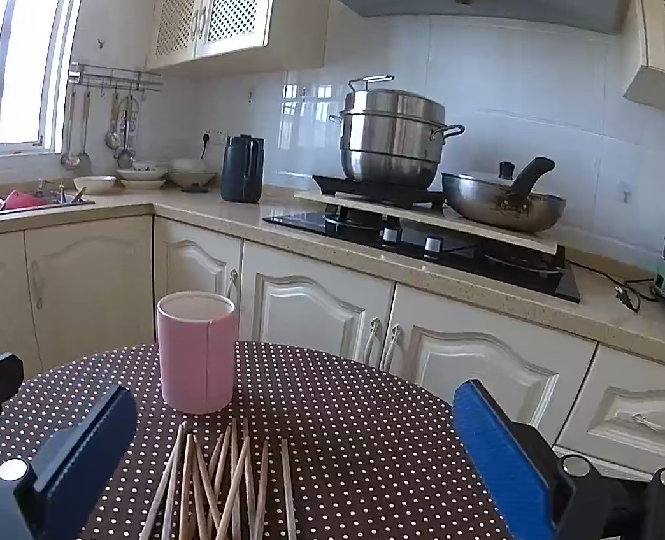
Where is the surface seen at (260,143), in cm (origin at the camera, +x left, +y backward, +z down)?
(23.6, -126.1, -42.8)

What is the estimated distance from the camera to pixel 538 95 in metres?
0.98

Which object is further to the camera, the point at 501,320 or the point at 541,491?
the point at 501,320

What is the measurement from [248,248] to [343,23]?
97.3 cm

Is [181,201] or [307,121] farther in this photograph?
[307,121]

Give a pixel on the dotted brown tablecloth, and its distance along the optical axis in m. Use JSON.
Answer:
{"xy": [388, 519], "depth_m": 0.270}

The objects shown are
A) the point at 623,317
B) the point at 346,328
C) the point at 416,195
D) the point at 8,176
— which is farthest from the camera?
the point at 8,176

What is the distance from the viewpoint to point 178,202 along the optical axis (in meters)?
1.15

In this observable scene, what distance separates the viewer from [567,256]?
102.3cm

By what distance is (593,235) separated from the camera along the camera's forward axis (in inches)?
38.39

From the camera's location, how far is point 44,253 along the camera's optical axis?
835 millimetres

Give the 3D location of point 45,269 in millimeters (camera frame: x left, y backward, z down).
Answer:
(764, -845, -5)

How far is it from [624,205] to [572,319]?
2.086 feet

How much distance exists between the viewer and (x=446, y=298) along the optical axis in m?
0.68

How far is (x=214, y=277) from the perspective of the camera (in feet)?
3.33

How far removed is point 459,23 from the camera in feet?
3.46

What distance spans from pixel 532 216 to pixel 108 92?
1.61 m

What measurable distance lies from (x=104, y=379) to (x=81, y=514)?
1.280 ft
